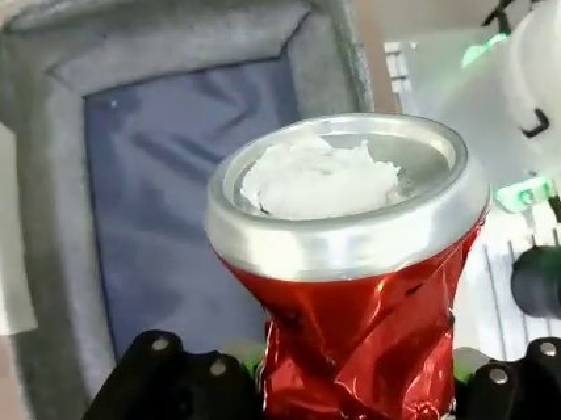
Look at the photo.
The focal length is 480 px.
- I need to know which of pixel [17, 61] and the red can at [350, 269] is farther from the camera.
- Pixel [17, 61], by depth.
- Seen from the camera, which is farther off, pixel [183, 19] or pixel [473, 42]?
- Farther: pixel [473, 42]
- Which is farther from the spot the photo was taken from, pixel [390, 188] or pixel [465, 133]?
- Pixel [465, 133] is farther.
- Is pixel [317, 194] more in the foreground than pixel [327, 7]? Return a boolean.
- true
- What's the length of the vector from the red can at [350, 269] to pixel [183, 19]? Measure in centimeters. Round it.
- They're about 27 centimetres apart.
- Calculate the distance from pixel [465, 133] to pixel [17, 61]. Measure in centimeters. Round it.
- It's about 38 centimetres.
